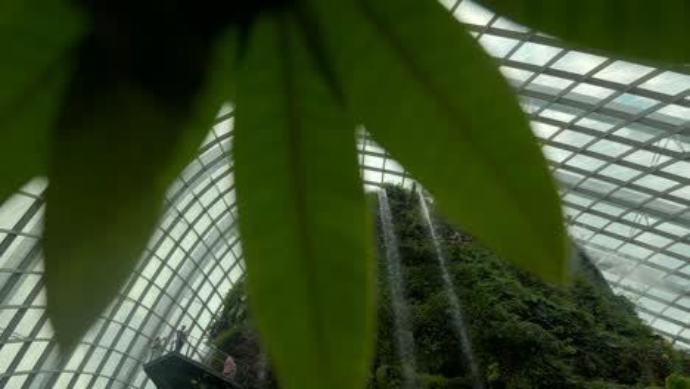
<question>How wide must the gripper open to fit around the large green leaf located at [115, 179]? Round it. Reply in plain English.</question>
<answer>The physical width of the large green leaf located at [115, 179] comes out to 5 cm.</answer>
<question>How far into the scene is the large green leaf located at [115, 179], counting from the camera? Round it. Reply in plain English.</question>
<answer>The estimated depth of the large green leaf located at [115, 179] from the camera is 37 cm.</answer>
